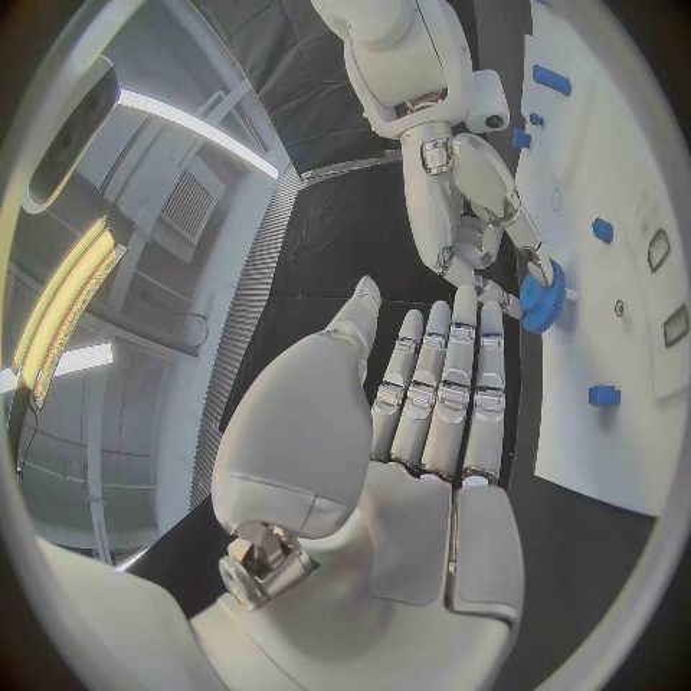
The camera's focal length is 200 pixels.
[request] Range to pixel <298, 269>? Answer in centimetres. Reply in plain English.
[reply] From where the picture was taken, pixel <298, 269> is about 103.9 cm away.
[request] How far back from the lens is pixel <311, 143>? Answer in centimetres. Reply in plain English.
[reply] Relative to the camera, pixel <311, 143> sits at a depth of 100.9 cm.
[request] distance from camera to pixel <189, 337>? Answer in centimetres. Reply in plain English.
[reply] The distance between the lens and pixel <189, 337> is 139.0 cm.
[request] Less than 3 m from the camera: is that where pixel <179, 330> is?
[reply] Yes
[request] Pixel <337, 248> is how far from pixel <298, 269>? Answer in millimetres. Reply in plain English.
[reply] The 3D distance between pixel <298, 269> and pixel <337, 248> comes to 247 mm.
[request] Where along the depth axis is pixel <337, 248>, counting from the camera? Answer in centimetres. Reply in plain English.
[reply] Pixel <337, 248> is at a depth of 95.5 cm.
